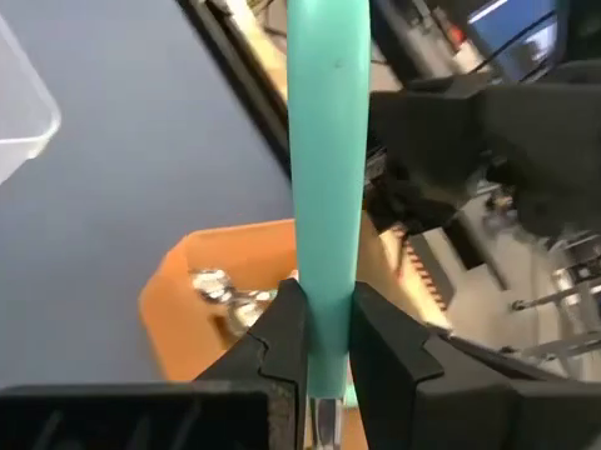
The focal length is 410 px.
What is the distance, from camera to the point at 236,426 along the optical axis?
0.036 meters

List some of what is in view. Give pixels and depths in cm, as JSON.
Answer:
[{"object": "green-handled spoon", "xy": [327, 163], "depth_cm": 8.0}]

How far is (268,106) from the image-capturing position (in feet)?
1.715

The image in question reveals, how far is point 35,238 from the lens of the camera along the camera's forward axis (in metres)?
0.234

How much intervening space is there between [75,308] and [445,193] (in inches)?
8.29

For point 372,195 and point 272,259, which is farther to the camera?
point 372,195

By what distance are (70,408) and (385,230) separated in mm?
453

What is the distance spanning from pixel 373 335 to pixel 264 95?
49.2 cm

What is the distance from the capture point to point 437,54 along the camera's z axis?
0.873 meters

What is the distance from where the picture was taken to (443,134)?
0.158 m

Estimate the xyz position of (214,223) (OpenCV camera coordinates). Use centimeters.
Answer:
(-7.6, -0.2, 35.7)

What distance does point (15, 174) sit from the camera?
0.243 m

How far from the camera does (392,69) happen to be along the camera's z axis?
792mm

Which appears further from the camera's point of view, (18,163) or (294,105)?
(18,163)

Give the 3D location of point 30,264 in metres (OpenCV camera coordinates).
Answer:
(-0.154, 0.022, 0.225)

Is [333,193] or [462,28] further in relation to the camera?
[462,28]

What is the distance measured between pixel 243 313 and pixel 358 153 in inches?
8.93

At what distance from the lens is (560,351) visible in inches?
134.17
